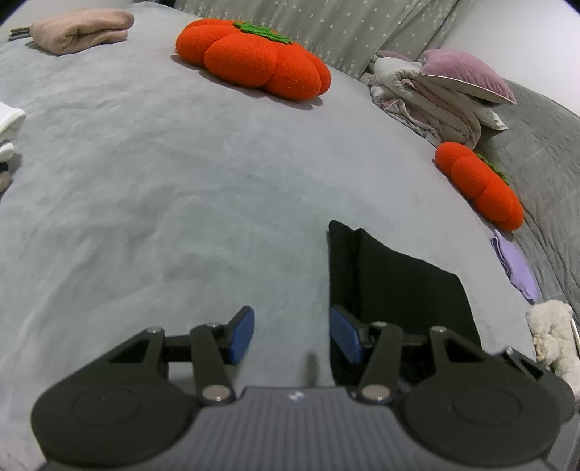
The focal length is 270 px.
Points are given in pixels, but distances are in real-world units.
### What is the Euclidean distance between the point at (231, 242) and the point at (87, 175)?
0.151 m

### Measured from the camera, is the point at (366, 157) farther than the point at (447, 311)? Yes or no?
yes

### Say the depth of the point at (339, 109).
0.648 m

